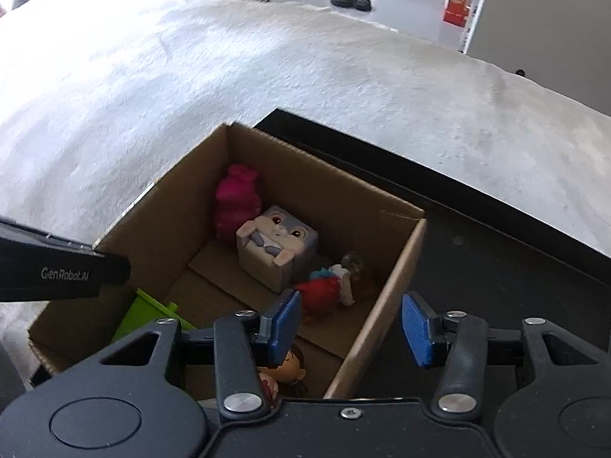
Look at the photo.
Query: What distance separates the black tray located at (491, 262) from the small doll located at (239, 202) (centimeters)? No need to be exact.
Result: 21 centimeters.
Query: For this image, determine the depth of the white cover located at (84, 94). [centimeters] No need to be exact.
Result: 39 centimeters.
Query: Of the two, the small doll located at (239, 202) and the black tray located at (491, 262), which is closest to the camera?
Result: The small doll.
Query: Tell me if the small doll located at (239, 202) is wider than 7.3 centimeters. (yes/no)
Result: No.
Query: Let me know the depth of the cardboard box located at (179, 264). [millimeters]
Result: 238 millimeters.
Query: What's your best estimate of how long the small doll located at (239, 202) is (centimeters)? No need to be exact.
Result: 4 centimeters.
